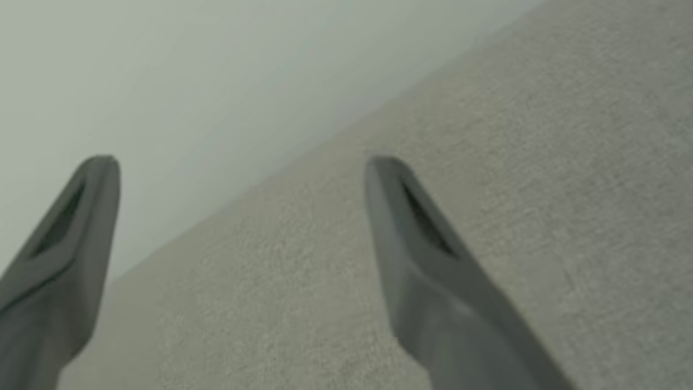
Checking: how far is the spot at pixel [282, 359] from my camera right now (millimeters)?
In this image, the depth of the spot at pixel [282, 359] is roughly 333 mm.
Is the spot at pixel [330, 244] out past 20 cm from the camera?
yep
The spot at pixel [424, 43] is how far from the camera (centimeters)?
The camera is separated from the spot at pixel [424, 43] by 65.0 cm.
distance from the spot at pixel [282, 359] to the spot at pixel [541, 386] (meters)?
The estimated distance from the spot at pixel [541, 386] to the spot at pixel [282, 359] is 0.274 m.
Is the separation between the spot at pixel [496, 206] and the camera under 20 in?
yep
